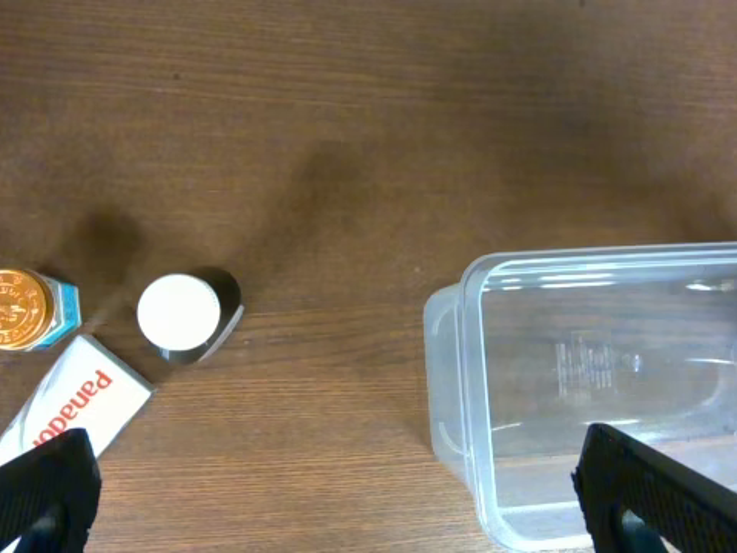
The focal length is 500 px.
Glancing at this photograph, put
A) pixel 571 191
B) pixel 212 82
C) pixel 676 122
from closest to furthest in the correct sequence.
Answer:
1. pixel 212 82
2. pixel 571 191
3. pixel 676 122

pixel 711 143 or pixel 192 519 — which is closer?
pixel 192 519

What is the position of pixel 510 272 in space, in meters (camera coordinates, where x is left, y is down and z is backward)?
(-0.065, -0.002, -0.232)

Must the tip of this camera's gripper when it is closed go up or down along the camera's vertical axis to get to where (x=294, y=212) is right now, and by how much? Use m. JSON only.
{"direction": "up", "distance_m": 0.074}

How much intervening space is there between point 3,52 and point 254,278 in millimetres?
206

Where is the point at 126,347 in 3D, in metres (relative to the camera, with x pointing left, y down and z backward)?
(0.143, 0.042, -0.287)

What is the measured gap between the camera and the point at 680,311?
0.364 m

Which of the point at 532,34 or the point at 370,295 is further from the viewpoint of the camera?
the point at 532,34

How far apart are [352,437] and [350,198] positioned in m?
0.150

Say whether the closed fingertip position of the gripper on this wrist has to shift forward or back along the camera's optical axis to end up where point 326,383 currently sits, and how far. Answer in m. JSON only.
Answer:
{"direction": "forward", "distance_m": 0.213}

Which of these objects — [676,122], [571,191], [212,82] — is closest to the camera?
[212,82]

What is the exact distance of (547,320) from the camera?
0.342 metres

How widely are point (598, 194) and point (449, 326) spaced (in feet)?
0.484

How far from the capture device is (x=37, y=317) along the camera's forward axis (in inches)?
9.14

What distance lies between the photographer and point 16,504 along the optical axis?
0.069 metres

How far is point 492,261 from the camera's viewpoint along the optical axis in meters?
0.233

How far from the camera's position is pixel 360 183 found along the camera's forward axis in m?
0.327

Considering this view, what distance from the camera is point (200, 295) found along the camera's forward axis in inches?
7.60

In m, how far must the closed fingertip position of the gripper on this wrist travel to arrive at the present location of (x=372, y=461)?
0.228

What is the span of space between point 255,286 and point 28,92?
18.2 centimetres

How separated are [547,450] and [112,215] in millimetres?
314

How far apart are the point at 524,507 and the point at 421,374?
0.357ft

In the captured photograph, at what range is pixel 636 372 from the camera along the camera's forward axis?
0.351 m

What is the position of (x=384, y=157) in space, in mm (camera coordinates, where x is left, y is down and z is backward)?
(-10, -79, -333)

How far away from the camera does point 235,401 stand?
11.65 inches

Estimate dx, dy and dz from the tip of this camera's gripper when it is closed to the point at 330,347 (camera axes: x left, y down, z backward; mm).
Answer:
(18, 11, -216)
